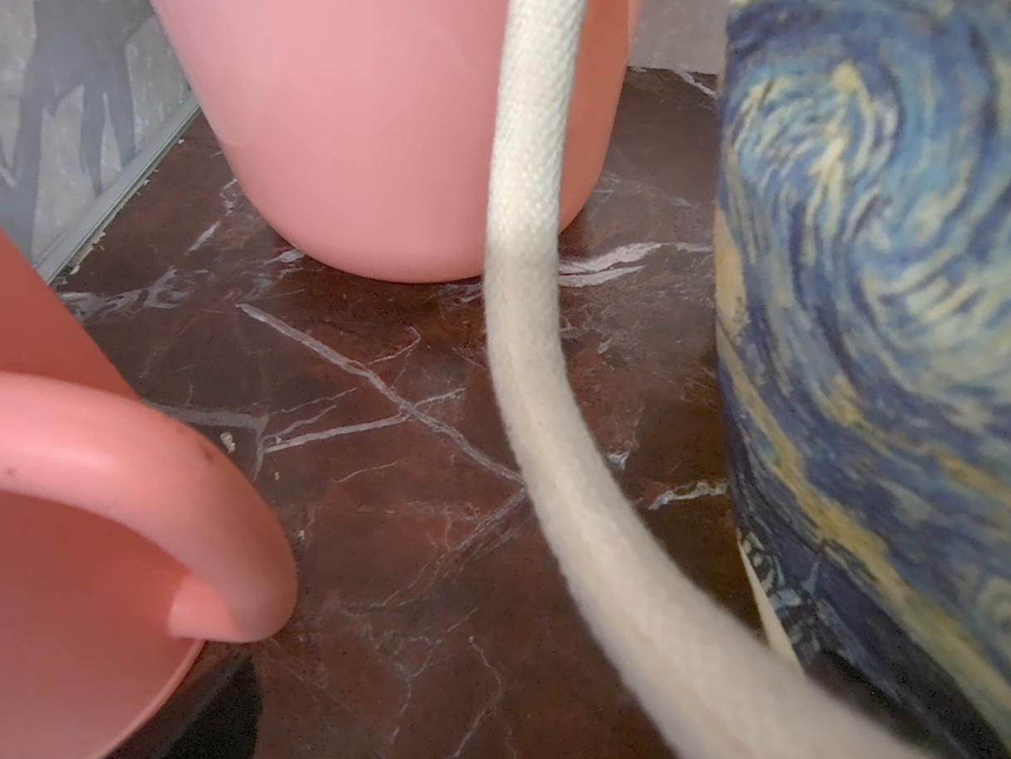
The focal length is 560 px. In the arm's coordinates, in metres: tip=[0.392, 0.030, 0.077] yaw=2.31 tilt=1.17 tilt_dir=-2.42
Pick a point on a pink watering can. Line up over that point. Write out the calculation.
Pink watering can: at (3, 544)
Going straight down, the gripper lands at: (516, 746)
Error right in the image ≈ -0.088 m
Error up in the image ≈ 0.015 m
Image right, in the arm's axes = (cos(yaw), sin(yaw)) = (cos(2.31), sin(2.31)) = (-0.674, 0.739)
Image up, in the arm's axes = (-sin(yaw), cos(yaw)) = (-0.739, -0.674)
Move = error right × image right + error up × image up = -0.088 × (-0.674, 0.739) + 0.015 × (-0.739, -0.674) = (0.048, -0.075) m
New position = tip + move = (0.392, 0.030) + (0.048, -0.075) = (0.440, -0.045) m
Distance to move = √(0.048² + (-0.075)²) = 0.089 m
Lined up to begin with (within 0.02 m)? 0.089 ≥ 0.02, so no
